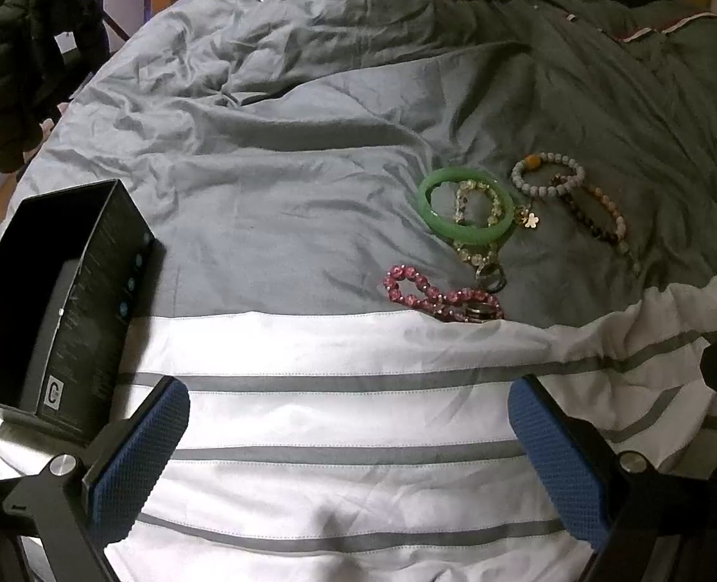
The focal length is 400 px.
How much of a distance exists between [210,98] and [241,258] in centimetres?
22.2

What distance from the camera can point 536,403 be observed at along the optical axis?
0.091 m

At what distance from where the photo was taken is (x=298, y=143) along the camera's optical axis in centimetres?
32.5

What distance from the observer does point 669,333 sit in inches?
8.33

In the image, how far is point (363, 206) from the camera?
28.8 cm

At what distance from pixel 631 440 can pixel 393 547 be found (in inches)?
5.98

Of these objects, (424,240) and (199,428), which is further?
(424,240)

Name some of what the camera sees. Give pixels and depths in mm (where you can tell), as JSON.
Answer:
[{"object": "pink bead bracelet", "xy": [439, 293]}, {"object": "open black cardboard box", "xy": [55, 296], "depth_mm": 271}, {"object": "shiny green ring bracelet", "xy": [468, 211]}]

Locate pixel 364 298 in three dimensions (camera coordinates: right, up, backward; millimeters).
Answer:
(4, -5, -243)

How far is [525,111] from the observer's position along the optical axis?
33.9 cm

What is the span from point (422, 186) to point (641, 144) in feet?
0.749

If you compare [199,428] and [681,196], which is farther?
[681,196]

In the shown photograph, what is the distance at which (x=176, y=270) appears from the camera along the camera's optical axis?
274mm

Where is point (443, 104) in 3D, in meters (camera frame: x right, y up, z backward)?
(0.080, 0.173, -0.334)

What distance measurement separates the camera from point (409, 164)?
11.90 inches

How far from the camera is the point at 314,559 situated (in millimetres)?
163

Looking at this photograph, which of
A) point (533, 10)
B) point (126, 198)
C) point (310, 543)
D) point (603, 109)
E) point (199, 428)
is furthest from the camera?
point (533, 10)

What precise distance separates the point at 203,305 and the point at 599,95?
0.442 meters
